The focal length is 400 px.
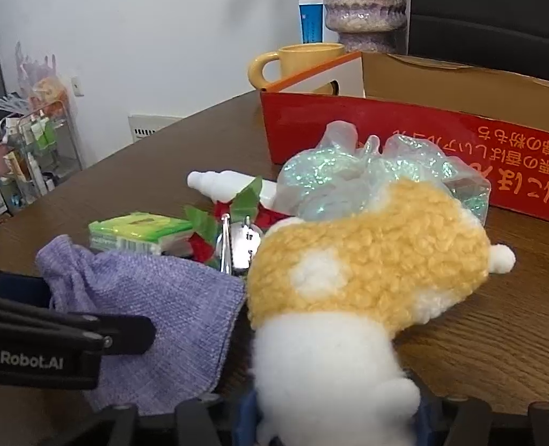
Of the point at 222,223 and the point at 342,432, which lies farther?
the point at 222,223

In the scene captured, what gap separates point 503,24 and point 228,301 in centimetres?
50.2

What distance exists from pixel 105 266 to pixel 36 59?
2012 millimetres

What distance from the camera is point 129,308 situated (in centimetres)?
18.2

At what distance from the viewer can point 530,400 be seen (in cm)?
13.6

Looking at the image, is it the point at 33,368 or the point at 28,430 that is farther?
the point at 28,430

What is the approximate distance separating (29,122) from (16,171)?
15.08 inches

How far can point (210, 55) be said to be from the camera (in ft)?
3.120

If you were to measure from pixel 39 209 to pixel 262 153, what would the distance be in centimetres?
24.5

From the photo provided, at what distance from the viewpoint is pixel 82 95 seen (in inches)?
57.55

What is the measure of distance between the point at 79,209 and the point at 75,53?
1369 millimetres

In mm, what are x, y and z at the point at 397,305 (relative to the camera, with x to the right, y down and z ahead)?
(41, 27, 128)

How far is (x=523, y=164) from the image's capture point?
9.46 inches

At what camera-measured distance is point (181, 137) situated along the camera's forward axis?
48.6 cm

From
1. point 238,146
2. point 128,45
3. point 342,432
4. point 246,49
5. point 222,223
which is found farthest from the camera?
point 128,45

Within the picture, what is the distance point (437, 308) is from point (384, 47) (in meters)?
0.573

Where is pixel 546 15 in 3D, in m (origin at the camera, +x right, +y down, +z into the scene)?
(0.325, -0.285, 0.372)

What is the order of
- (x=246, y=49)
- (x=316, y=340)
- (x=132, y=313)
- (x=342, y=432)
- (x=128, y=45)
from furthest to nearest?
(x=128, y=45)
(x=246, y=49)
(x=132, y=313)
(x=316, y=340)
(x=342, y=432)

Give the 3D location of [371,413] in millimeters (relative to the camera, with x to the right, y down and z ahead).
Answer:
(24, 49, 93)

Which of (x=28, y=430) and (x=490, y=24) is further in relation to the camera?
(x=490, y=24)

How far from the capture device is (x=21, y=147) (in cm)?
149.1

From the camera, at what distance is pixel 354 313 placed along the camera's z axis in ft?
0.407

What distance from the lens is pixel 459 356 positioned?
165 millimetres
